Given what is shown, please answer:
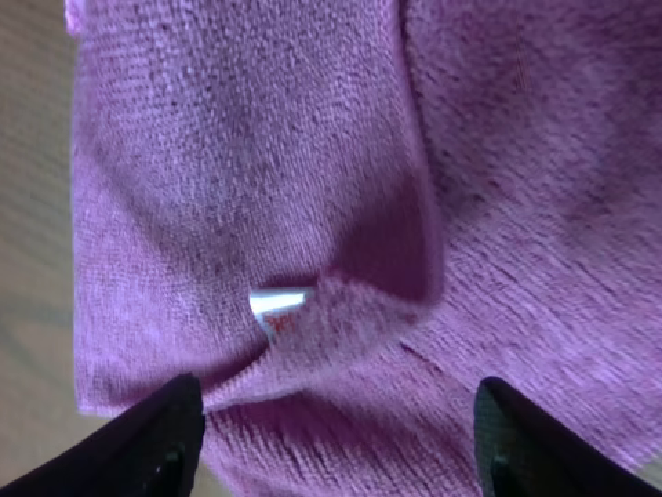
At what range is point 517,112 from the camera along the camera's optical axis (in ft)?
0.361

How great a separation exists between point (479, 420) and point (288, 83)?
0.292ft

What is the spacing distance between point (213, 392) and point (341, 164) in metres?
0.088

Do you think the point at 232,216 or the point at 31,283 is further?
the point at 31,283

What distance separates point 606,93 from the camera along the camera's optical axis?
0.341ft

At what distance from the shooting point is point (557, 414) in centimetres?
15.1

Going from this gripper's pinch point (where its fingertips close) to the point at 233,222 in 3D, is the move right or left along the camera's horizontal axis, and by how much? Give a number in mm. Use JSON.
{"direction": "left", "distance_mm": 28}

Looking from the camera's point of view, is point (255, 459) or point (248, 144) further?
point (255, 459)

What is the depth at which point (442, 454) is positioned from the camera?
0.523 feet

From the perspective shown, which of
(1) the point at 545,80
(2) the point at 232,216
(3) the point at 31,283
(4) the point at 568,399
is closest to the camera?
(1) the point at 545,80

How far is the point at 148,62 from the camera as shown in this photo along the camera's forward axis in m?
0.111

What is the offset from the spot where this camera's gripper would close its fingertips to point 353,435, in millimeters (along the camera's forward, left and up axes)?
(70, -8, -35)

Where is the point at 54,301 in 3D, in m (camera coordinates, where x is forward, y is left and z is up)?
(0.181, 0.112, -0.021)

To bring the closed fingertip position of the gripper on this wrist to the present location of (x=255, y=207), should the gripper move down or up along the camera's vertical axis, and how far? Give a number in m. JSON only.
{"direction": "up", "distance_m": 0.046}

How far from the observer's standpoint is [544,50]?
0.336 ft

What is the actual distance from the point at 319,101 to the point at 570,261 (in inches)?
3.25

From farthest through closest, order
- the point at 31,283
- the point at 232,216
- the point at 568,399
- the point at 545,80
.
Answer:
the point at 31,283 → the point at 568,399 → the point at 232,216 → the point at 545,80

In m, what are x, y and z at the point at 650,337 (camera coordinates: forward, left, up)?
(0.131, -0.095, -0.026)

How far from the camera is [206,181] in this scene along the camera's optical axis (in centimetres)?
12.3

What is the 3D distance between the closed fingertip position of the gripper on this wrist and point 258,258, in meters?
0.052

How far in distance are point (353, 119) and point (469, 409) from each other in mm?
108

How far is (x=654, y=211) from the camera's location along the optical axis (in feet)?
0.375

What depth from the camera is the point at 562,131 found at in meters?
0.110

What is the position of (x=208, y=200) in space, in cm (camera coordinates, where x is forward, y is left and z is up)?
(12.6, 3.4, 1.3)

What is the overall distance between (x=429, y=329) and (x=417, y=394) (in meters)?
0.029

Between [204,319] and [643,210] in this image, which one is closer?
[643,210]

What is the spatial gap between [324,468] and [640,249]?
0.126 m
